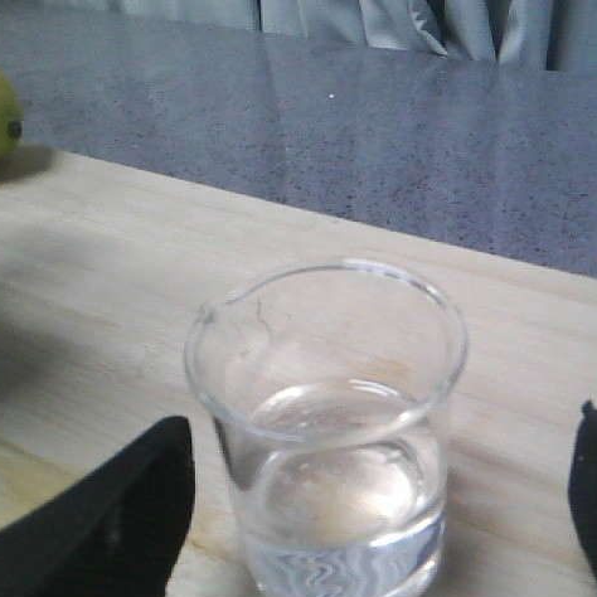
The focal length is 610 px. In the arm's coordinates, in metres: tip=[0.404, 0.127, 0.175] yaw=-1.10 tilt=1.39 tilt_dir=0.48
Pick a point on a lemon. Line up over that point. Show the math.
Lemon: at (1, 106)
Where the gripper would land: (396, 520)
Gap right in the image: about -0.176 m
Gap up in the image: about 0.205 m
Image right, in the arm's axes = (cos(yaw), sin(yaw)) = (cos(-1.10), sin(-1.10)) = (0.454, -0.891)
Image up, in the arm's axes = (-sin(yaw), cos(yaw)) = (0.891, 0.454)
Move = gap right * image right + gap up * image up = -0.176 * (0.454, -0.891) + 0.205 * (0.891, 0.454) = (0.103, 0.250) m
Target = tip + move = (0.404, 0.127) + (0.103, 0.250) = (0.507, 0.377) m
Distance to move = sqrt(0.103^2 + 0.250^2) = 0.270 m
Lined up to begin with (within 0.02 m)? 0.270 >= 0.02, so no
